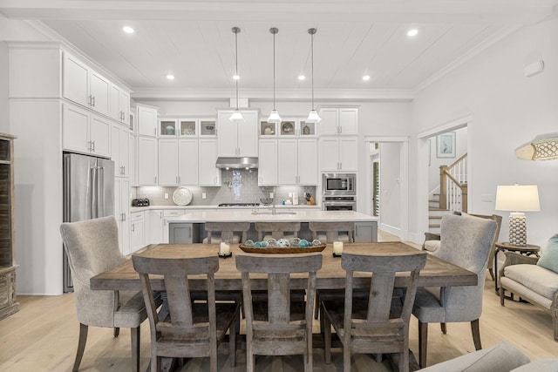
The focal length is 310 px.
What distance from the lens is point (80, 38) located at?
413 cm

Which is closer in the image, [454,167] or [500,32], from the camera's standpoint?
[500,32]

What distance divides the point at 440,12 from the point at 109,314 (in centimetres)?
398

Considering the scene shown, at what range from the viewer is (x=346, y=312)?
173 centimetres

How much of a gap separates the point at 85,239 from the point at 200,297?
1.00m

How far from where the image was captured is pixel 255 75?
5.48 meters

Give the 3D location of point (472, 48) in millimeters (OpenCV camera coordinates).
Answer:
(2827, -2016, 4465)

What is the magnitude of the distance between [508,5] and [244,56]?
328 centimetres

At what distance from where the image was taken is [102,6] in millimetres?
3035

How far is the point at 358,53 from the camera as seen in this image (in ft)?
15.2

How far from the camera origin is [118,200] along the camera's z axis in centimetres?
480

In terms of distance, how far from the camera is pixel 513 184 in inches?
150

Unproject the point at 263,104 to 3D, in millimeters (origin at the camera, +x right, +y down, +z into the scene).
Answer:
(-328, -1761, 6555)

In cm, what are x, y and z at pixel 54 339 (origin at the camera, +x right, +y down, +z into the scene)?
(-190, 130, 258)

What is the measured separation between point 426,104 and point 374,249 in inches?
179

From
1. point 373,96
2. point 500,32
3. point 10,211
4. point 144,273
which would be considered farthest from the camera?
point 373,96

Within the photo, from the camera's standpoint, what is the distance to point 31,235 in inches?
138

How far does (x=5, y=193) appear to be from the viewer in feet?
10.1

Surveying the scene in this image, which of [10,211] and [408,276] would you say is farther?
[10,211]

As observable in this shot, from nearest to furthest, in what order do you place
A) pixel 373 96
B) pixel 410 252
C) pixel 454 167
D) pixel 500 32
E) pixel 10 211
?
pixel 410 252 → pixel 10 211 → pixel 500 32 → pixel 373 96 → pixel 454 167

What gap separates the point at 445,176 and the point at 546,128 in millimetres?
4265

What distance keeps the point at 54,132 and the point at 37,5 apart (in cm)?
129

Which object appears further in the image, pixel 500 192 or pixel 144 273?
pixel 500 192
